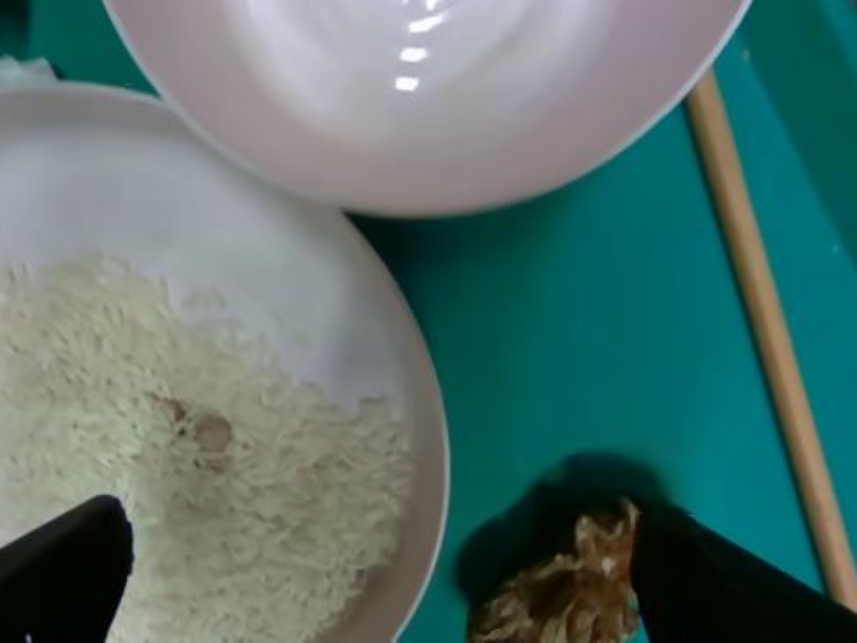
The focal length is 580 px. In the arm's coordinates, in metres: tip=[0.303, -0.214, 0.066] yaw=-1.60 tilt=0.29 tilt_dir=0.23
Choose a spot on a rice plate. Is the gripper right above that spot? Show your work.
Rice plate: at (81, 359)
Spot straight below the gripper: (397, 406)
Error right in the picture ~ -0.090 m
Error up in the picture ~ 0.009 m
Picture right, in the arm's axes = (cos(yaw), sin(yaw)) = (cos(-1.60), sin(-1.60)) = (-0.029, -1.000)
Picture up, in the arm's axes = (-sin(yaw), cos(yaw)) = (1.000, -0.029)
Move = error right * picture right + error up * picture up = -0.090 * (-0.029, -1.000) + 0.009 * (1.000, -0.029) = (0.012, 0.090) m
Goal = tip + move = (0.303, -0.214) + (0.012, 0.090) = (0.315, -0.124) m
Distance to move = sqrt(0.012**2 + 0.090**2) = 0.091 m
Lined up (within 0.02 m)? 0.091 >= 0.02, so no
